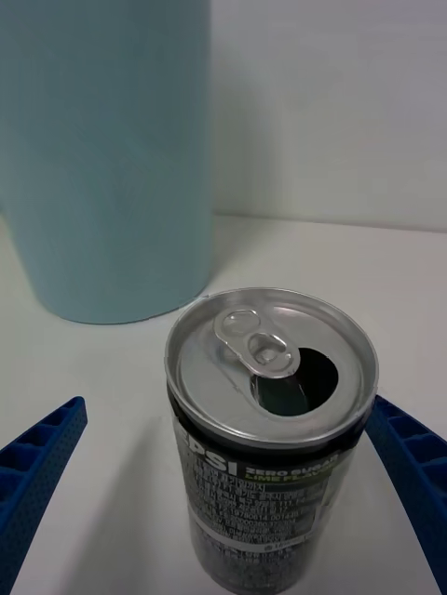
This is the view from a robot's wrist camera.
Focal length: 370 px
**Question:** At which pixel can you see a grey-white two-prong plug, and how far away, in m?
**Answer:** I can't see the grey-white two-prong plug here.

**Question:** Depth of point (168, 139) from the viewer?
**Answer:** 0.205 meters

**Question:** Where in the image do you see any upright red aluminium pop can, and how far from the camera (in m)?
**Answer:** This photo doesn't show any upright red aluminium pop can.

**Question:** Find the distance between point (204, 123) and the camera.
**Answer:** 0.227 meters

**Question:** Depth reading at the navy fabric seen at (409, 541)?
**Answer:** I'd need a view that shows the navy fabric, and this one doesn't.

